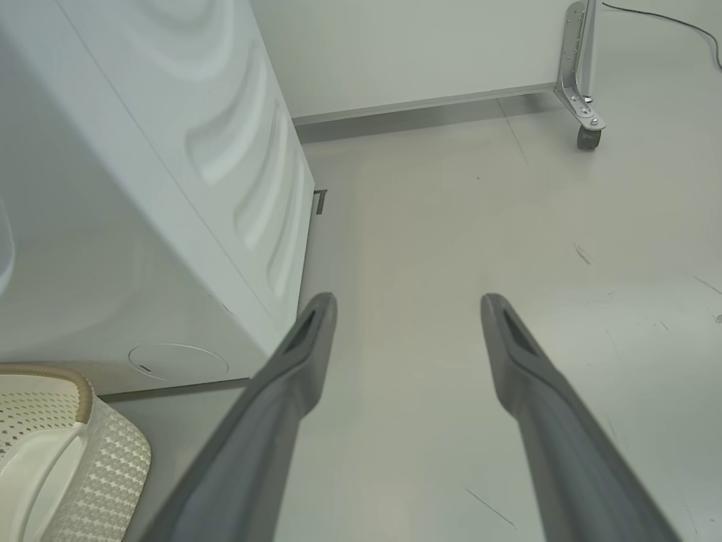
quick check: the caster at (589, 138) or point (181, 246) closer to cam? point (181, 246)
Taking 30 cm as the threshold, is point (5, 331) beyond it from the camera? yes
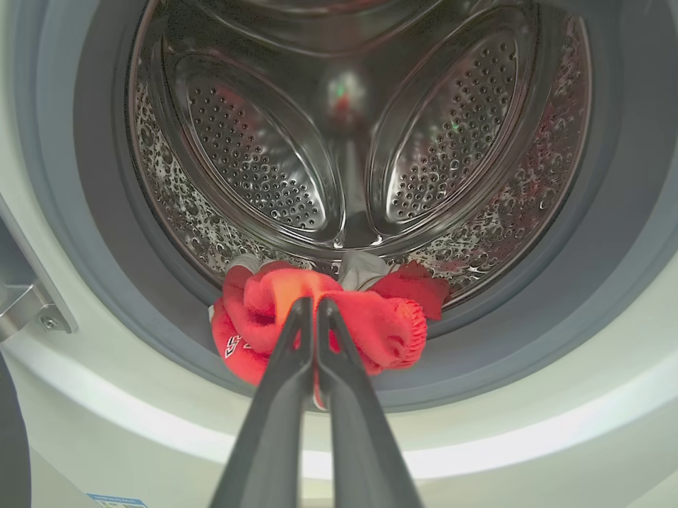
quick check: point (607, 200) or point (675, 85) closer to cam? point (675, 85)
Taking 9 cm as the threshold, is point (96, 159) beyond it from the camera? yes
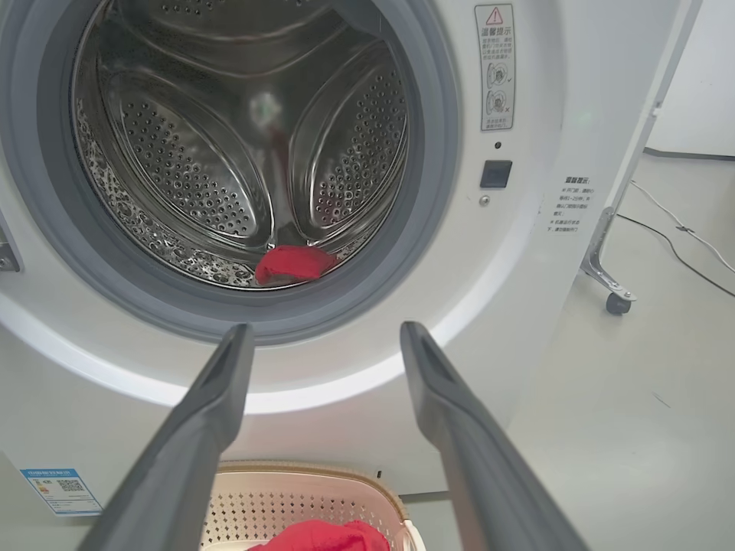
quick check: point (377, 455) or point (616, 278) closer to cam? point (377, 455)
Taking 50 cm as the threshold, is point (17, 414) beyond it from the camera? no
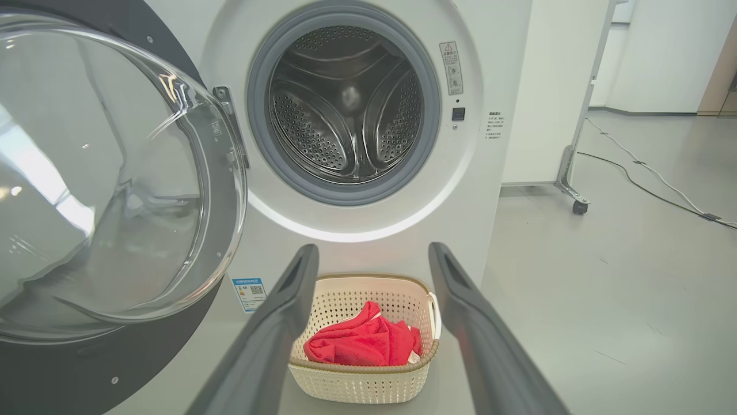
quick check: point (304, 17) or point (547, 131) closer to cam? point (304, 17)
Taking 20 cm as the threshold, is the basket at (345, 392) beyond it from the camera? yes
